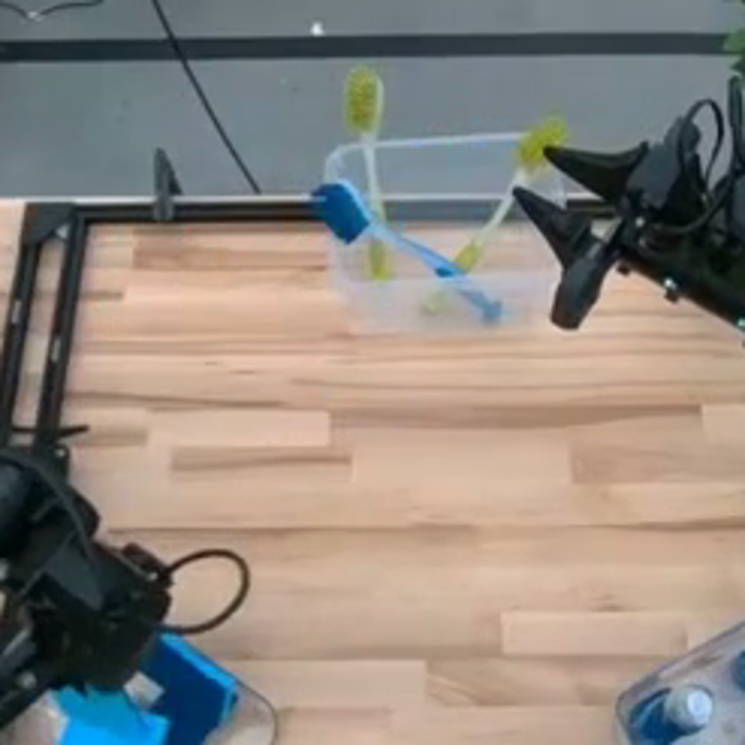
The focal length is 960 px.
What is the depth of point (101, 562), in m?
0.662
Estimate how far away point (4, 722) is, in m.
0.705
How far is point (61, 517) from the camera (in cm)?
66.4
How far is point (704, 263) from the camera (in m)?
0.672
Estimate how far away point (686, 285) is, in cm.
68.4
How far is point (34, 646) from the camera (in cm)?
74.3
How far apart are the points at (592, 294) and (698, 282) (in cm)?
7.7
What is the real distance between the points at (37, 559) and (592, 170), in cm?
48.8
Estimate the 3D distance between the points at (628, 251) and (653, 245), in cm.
5.5
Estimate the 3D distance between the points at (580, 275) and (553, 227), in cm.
6.5
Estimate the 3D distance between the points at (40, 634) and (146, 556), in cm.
10.9
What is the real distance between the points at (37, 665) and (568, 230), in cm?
52.0
